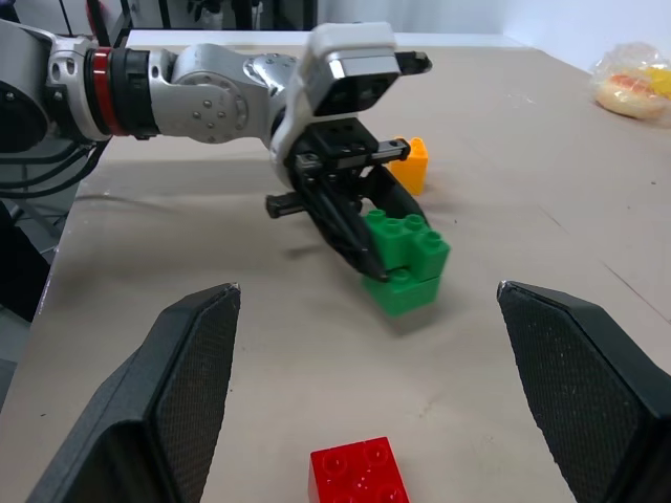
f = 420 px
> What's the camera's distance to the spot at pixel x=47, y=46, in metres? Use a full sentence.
The range from the camera to the spot at pixel x=47, y=46 is 0.26 metres.
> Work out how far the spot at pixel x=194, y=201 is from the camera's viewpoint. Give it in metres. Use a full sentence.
The spot at pixel x=194, y=201 appears at a camera distance of 0.34 metres.
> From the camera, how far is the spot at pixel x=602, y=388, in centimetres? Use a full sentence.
The camera sees the spot at pixel x=602, y=388 at a depth of 7 centimetres.
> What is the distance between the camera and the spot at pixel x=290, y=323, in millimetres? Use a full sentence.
Seen from the camera, the spot at pixel x=290, y=323 lies at a depth of 244 millimetres.
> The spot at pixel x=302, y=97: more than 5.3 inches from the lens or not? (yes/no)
yes
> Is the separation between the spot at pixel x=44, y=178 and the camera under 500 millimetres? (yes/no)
yes
